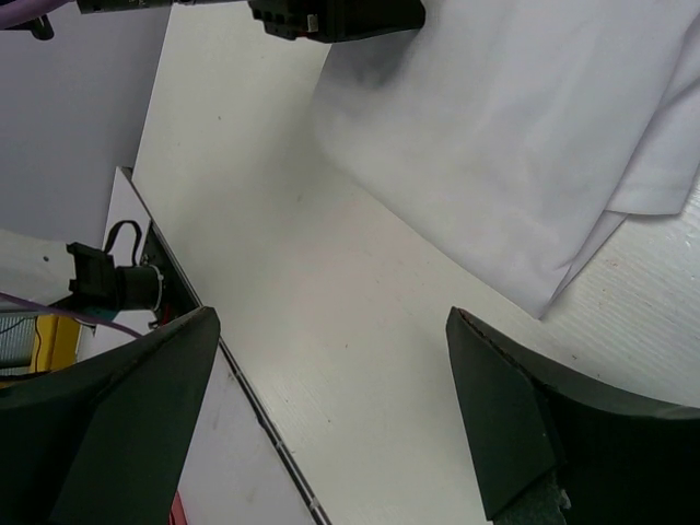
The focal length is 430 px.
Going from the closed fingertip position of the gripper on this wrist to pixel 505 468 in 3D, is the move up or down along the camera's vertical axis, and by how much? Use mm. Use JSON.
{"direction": "down", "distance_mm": 28}

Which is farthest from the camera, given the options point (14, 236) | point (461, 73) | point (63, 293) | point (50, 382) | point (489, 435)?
point (63, 293)

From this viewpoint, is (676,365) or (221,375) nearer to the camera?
(676,365)

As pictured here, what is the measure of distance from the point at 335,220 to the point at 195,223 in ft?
0.900

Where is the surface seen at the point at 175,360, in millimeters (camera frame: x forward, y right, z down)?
(113, -46, 24)

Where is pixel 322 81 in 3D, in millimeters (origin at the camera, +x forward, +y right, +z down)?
(381, -25, -167)

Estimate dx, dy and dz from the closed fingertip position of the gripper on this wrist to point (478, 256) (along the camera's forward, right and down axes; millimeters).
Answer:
(118, 86, -24)

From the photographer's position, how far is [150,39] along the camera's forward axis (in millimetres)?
685

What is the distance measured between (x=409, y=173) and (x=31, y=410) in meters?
0.277

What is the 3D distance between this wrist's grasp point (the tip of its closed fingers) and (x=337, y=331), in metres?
0.213

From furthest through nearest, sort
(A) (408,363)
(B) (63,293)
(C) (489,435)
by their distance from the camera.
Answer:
(B) (63,293)
(A) (408,363)
(C) (489,435)

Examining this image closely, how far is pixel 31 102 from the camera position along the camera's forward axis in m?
0.647

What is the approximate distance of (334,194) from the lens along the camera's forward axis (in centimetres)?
36.6

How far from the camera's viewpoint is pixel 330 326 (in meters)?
0.365

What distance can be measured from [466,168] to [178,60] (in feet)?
1.724

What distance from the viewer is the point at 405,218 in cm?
31.0

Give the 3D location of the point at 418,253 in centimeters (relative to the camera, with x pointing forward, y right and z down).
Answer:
(30.1, 4.8, -1.1)

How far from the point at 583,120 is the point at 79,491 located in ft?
0.841

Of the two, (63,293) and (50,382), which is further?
(63,293)

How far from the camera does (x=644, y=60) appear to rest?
0.205 metres

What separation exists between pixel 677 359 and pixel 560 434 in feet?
0.552

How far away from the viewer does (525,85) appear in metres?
0.248

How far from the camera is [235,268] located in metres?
0.482

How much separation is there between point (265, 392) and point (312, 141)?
25.0 cm

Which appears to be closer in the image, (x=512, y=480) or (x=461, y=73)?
(x=512, y=480)

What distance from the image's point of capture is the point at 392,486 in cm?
31.3

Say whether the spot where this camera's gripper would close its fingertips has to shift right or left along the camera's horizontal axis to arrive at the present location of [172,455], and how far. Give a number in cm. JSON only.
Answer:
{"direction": "left", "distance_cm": 4.0}
